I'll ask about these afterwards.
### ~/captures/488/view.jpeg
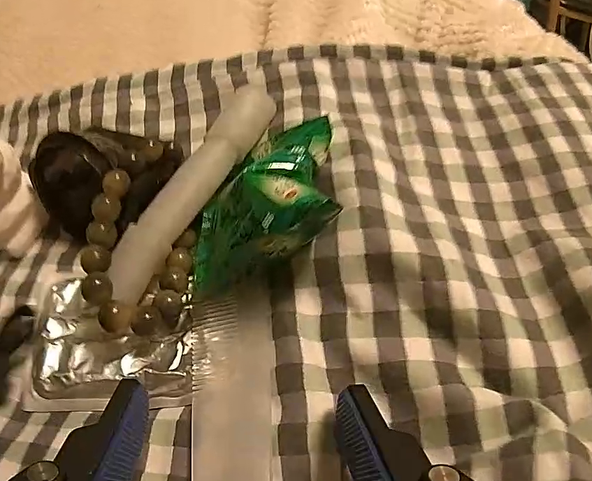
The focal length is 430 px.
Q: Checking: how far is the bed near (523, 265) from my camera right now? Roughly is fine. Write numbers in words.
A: Fifteen centimetres.
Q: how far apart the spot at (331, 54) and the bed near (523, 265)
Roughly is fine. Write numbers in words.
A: Fifteen centimetres.
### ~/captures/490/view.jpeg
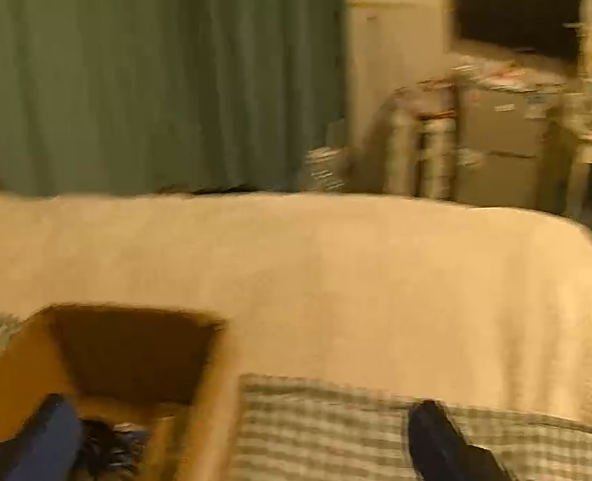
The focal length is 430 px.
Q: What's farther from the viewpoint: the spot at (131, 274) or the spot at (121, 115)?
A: The spot at (121, 115).
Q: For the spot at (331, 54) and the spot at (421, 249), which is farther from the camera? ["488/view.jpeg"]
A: The spot at (331, 54).
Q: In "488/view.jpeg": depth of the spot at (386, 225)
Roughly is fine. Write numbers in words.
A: Fifteen centimetres.
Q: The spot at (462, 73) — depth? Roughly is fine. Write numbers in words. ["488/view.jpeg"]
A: Twenty-two centimetres.
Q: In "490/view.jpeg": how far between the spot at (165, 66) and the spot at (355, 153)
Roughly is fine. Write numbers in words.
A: One hundred nine centimetres.
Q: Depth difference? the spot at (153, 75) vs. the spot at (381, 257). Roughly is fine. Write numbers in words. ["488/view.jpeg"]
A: Ten centimetres.
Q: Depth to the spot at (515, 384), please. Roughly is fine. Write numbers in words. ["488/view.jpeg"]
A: Twelve centimetres.
